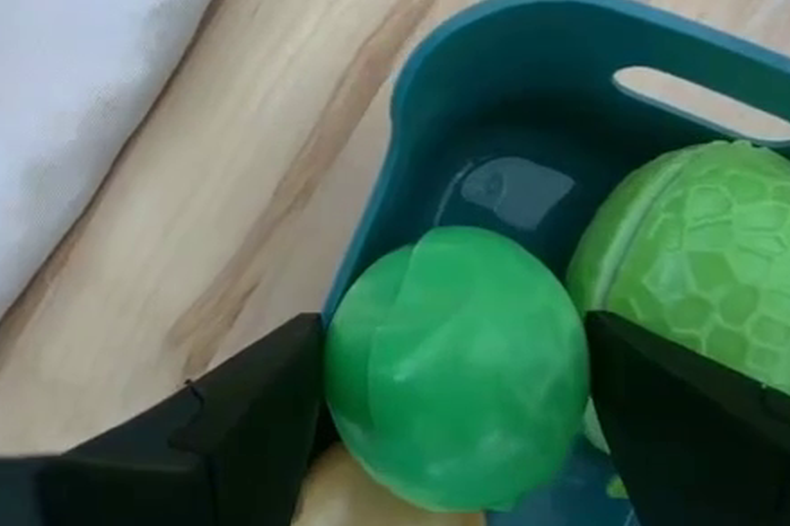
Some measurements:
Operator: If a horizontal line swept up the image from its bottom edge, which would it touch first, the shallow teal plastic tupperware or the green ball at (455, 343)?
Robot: the green ball
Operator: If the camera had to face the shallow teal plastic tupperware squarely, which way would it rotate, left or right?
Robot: right
